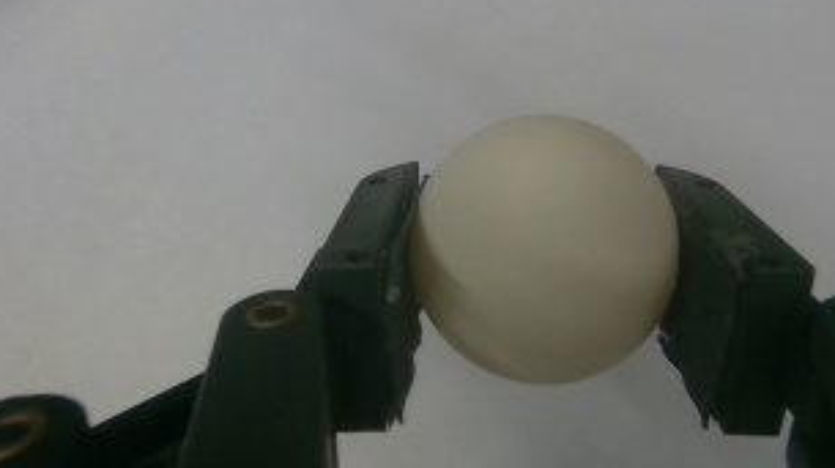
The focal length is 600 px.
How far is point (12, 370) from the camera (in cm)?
18.7
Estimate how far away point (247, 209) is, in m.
0.206
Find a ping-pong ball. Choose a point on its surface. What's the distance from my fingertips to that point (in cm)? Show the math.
Where the fingertips would meet: at (522, 217), depth ≈ 11.2 cm
Ping-pong ball: at (535, 321), depth ≈ 8.1 cm
Forward = object depth - fingertip depth = 8.1 - 11.2 = -3.1 cm
Right of the fingertips ≈ -0.1 cm
Down from the fingertips ≈ 1.2 cm
Total distance = √(forward² + right² + down²) = √((-3.1)² + (-0.1)² + 1.2²) = 3.3 cm
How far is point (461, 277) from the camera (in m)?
0.084
